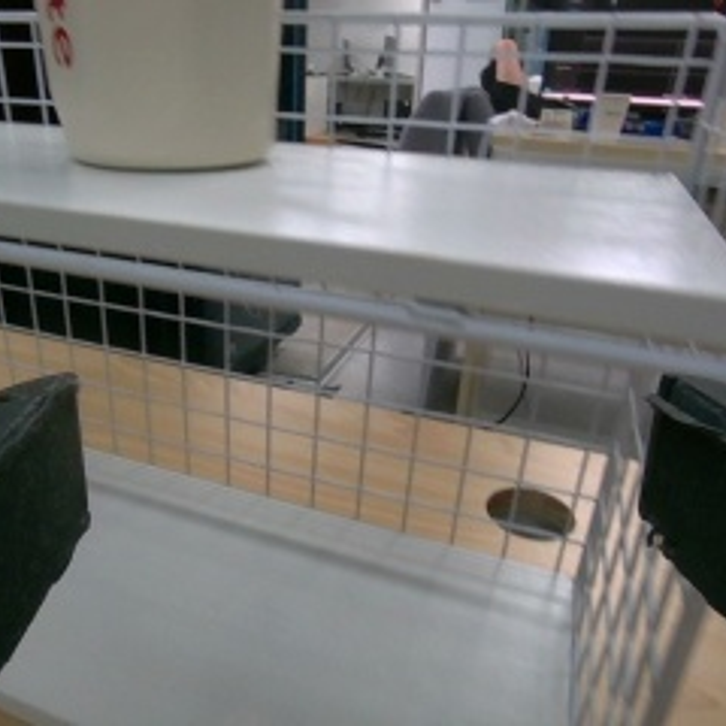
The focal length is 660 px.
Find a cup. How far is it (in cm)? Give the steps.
Pixel: (161, 77)
Edges: (49, 86), (276, 86)
Apparent size = 276 - 49 = 227 px
Real size ≈ 6.9 cm
Depth = focal length × real size / apparent size = 660 × 6.9 / 227 = 20.1 cm
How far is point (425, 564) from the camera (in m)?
0.311
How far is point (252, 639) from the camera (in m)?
0.269
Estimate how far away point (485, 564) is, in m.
0.312
